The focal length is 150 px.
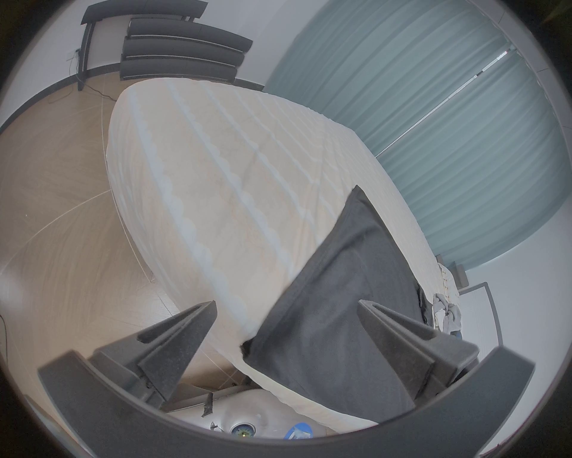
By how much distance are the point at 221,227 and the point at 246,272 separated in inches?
2.02

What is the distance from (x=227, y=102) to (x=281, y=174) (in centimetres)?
21.5

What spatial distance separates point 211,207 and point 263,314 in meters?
0.12

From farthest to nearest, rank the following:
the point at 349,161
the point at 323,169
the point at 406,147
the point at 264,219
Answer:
1. the point at 406,147
2. the point at 349,161
3. the point at 323,169
4. the point at 264,219

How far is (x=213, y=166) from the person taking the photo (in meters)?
0.17

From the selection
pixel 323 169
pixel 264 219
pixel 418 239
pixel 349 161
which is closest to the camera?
pixel 264 219

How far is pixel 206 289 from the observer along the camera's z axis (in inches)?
5.03

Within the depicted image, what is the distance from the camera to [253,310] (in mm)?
134

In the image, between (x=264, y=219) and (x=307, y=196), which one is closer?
(x=264, y=219)

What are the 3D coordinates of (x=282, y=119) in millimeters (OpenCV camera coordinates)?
(-7, -294, 362)

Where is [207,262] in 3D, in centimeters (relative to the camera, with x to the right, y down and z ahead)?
(-7.2, 3.1, 13.2)

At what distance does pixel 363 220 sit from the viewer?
1.069 feet

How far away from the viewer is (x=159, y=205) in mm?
131

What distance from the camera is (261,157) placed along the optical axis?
23.2 cm

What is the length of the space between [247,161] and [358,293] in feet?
0.85

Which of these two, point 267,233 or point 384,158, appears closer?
point 267,233

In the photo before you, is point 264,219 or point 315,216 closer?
point 264,219

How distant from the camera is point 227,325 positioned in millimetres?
128

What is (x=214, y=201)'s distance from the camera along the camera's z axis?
0.513ft

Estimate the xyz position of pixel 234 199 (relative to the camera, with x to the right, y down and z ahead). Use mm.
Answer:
(-58, -35, 172)

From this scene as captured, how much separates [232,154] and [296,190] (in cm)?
11.1

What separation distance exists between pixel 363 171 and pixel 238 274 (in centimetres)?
64.1

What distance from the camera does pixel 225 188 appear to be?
0.17 metres
